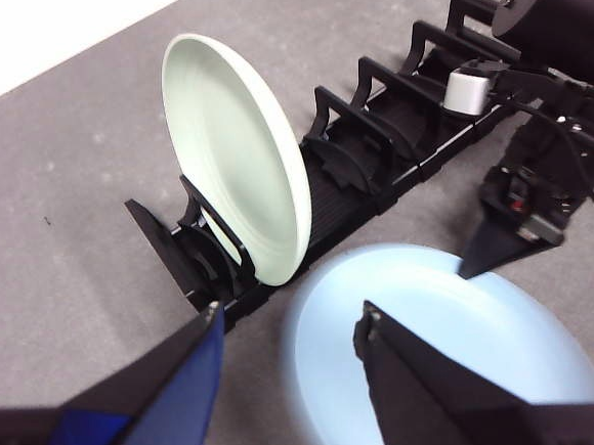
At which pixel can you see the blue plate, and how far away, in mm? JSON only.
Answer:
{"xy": [438, 335], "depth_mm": 354}

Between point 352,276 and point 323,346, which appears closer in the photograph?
point 323,346

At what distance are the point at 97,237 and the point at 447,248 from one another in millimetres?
353

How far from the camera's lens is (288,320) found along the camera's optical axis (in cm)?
40.2

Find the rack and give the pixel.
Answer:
(387, 132)

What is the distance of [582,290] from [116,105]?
0.56 m

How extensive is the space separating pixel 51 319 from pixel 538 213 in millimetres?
428

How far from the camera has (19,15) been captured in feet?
2.08

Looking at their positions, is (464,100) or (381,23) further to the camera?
(381,23)

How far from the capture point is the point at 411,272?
1.245 ft

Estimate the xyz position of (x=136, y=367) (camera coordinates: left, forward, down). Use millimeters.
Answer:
(32, 92, 29)

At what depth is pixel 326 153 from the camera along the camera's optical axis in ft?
1.56

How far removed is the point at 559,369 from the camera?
326 millimetres

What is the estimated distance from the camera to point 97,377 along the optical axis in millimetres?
402

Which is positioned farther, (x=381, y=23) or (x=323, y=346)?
(x=381, y=23)

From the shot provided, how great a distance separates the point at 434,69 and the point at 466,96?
0.21m

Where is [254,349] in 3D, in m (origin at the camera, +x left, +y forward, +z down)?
(0.036, 0.392, 0.107)

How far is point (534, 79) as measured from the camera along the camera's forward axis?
0.29m

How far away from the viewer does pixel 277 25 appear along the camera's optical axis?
65.8 centimetres
